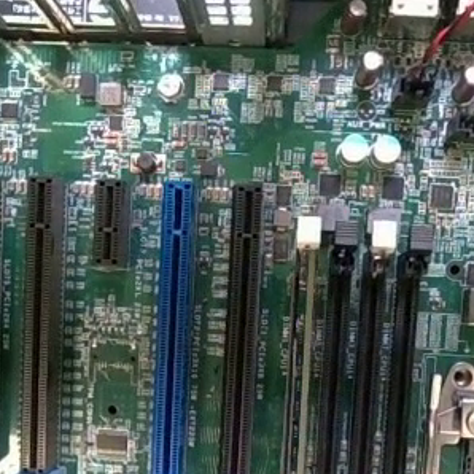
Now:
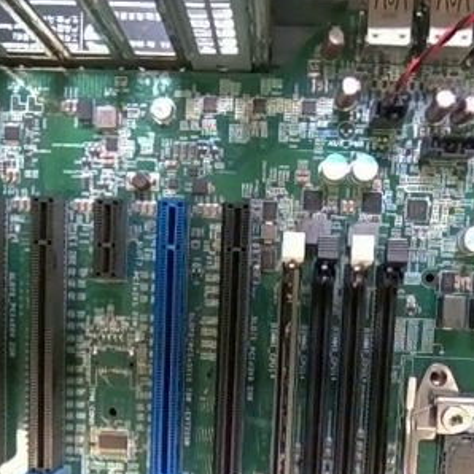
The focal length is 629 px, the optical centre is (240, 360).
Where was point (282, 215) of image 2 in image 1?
[296, 201]
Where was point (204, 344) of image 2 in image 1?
[211, 338]
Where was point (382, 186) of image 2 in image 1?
[405, 171]
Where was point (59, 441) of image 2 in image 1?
[54, 440]
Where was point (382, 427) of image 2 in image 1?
[402, 429]
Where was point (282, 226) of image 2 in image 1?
[296, 212]
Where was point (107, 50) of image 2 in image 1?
[112, 22]
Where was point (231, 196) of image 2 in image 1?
[242, 179]
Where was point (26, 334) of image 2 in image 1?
[20, 325]
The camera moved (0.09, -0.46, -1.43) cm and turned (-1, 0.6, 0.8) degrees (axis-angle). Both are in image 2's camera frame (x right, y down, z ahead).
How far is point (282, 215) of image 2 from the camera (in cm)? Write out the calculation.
Match in image 1: (296, 201)
Lens distortion: small
Without the rotation = (296, 201) rotated by (1, -0.6, -0.8) degrees = (287, 189)
Parallax in y = 189 − 215 = -26 px
Pixels from centre = 189 − 360 = -171 px
Depth = (focal length × move down − pixels from centre × move ahead) ÷ parallax = (629 × (-0.46) − (-171) × (-1.43)) ÷ (-26) = (-289.34 − 244.53) ÷ (-26) = -533.87 ÷ (-26) = 20.5 cm
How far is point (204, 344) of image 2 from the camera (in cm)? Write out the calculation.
Match in image 1: (211, 338)
Lens distortion: small
Without the rotation = (211, 338) rotated by (1, -0.6, -0.8) degrees = (204, 327)
Parallax in y = 327 − 344 = -17 px
Pixels from centre = 327 − 360 = -33 px
Depth = (focal length × move down − pixels from centre × move ahead) ÷ parallax = (629 × (-0.46) − (-33) × (-1.43)) ÷ (-17) = (-289.34 − 47.19) ÷ (-17) = -336.53 ÷ (-17) = 19.8 cm
